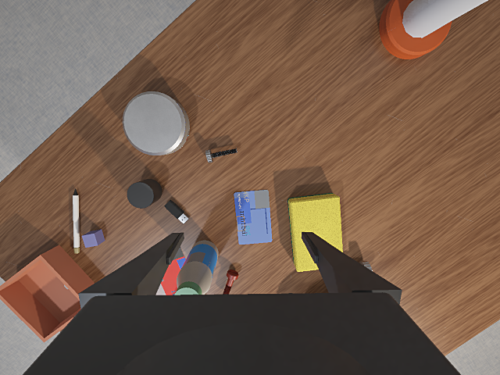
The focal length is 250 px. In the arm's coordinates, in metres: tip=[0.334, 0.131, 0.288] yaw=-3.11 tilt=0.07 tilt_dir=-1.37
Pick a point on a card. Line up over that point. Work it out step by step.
Card: at (253, 216)
Where the gripper would land: (244, 184)
Gap right in the image ≈ 0.013 m
Gap up in the image ≈ -0.051 m
Image right, in the arm's axes = (cos(yaw), sin(yaw)) = (cos(-3.11), sin(-3.11)) = (-1.000, -0.032)
Image up, in the arm's axes = (-sin(yaw), cos(yaw)) = (0.032, -1.000)
Move = gap right × image right + gap up × image up = 0.013 × (-1.000, -0.032) + (-0.051) × (0.032, -1.000) = (-0.015, 0.051) m
Target = tip + move = (0.334, 0.131) + (-0.015, 0.051) = (0.319, 0.182) m
Distance to move = √((-0.015)² + 0.051²) = 0.053 m
Lined up to begin with (within 0.02 m)? 0.053 ≥ 0.02, so no
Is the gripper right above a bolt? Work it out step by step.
Bolt: at (218, 154)
Where the gripper would land: (244, 184)
Gap right in the image ≈ -0.040 m
Gap up in the image ≈ 0.046 m
Image right, in the arm's axes = (cos(yaw), sin(yaw)) = (cos(-3.11), sin(-3.11)) = (-1.000, -0.032)
Image up, in the arm's axes = (-sin(yaw), cos(yaw)) = (0.032, -1.000)
Move = gap right × image right + gap up × image up = -0.040 × (-1.000, -0.032) + 0.046 × (0.032, -1.000) = (0.041, -0.045) m
Target = tip + move = (0.334, 0.131) + (0.041, -0.045) = (0.375, 0.086) m
Distance to move = √(0.041² + (-0.045)²) = 0.061 m
Lined up (within 0.02 m)? 0.061 ≥ 0.02, so no
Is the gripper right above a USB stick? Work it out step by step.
USB stick: at (176, 211)
Where the gripper would land: (244, 184)
Gap right in the image ≈ -0.105 m
Gap up in the image ≈ -0.041 m
Image right, in the arm's axes = (cos(yaw), sin(yaw)) = (cos(-3.11), sin(-3.11)) = (-1.000, -0.032)
Image up, in the arm's axes = (-sin(yaw), cos(yaw)) = (0.032, -1.000)
Move = gap right × image right + gap up × image up = -0.105 × (-1.000, -0.032) + (-0.041) × (0.032, -1.000) = (0.104, 0.044) m
Target = tip + move = (0.334, 0.131) + (0.104, 0.044) = (0.438, 0.175) m
Distance to move = √(0.104² + 0.044²) = 0.113 m
Lined up (within 0.02 m)? 0.113 ≥ 0.02, so no
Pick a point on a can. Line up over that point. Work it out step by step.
Can: at (155, 123)
Where the gripper would land: (244, 184)
Gap right in the image ≈ -0.120 m
Gap up in the image ≈ 0.088 m
Image right, in the arm's axes = (cos(yaw), sin(yaw)) = (cos(-3.11), sin(-3.11)) = (-1.000, -0.032)
Image up, in the arm's axes = (-sin(yaw), cos(yaw)) = (0.032, -1.000)
Move = gap right × image right + gap up × image up = -0.120 × (-1.000, -0.032) + 0.088 × (0.032, -1.000) = (0.123, -0.084) m
Target = tip + move = (0.334, 0.131) + (0.123, -0.084) = (0.457, 0.047) m
Distance to move = √(0.123² + (-0.084)²) = 0.149 m
Lined up to begin with (within 0.02 m)? 0.149 ≥ 0.02, so no
